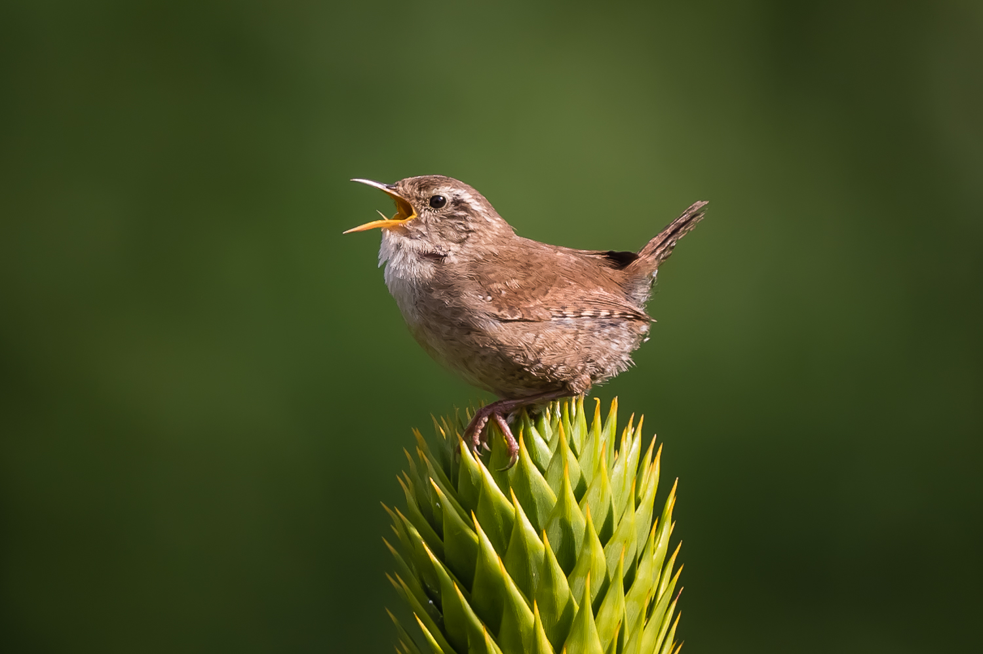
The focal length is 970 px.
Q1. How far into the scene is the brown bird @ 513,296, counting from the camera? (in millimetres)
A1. 279

